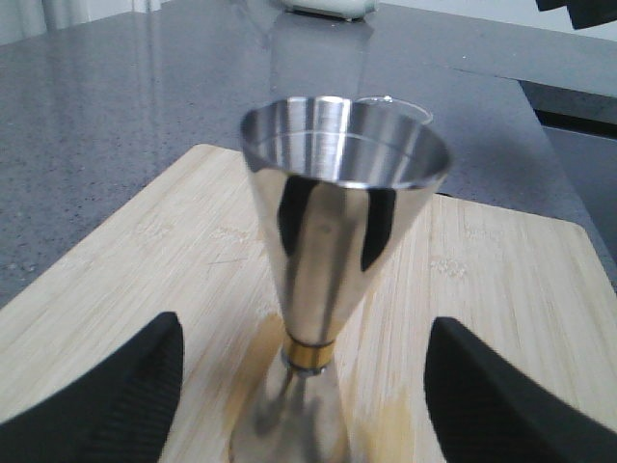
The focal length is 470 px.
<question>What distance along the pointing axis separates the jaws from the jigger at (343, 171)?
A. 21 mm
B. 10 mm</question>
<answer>A</answer>
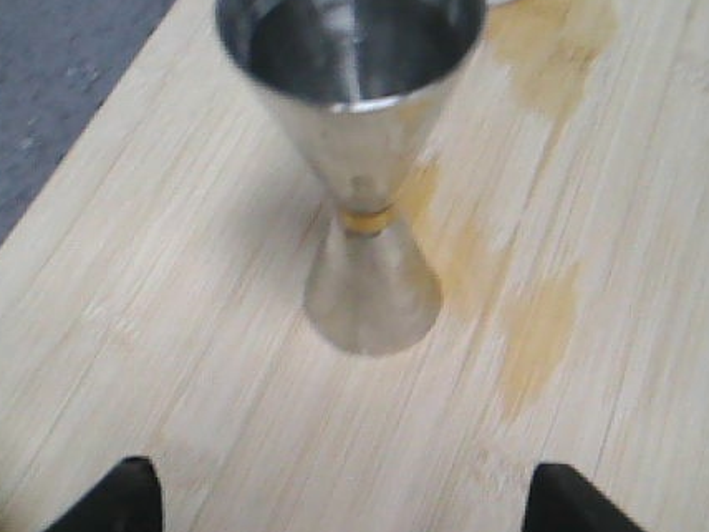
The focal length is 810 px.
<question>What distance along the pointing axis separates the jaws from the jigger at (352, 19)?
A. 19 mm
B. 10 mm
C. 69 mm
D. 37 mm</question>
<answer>C</answer>
